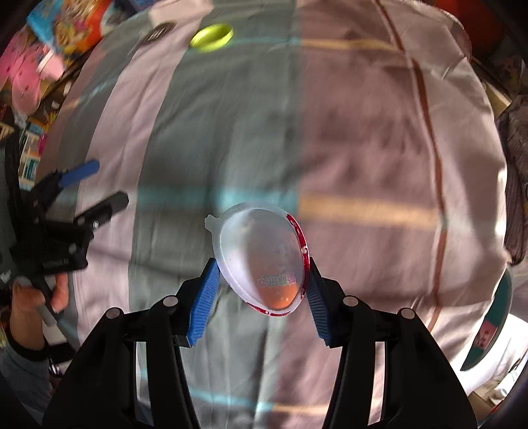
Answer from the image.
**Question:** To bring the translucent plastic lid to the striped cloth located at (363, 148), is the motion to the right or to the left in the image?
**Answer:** right

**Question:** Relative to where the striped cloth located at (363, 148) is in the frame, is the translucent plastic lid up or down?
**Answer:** down

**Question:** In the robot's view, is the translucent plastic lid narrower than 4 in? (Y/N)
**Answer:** Y

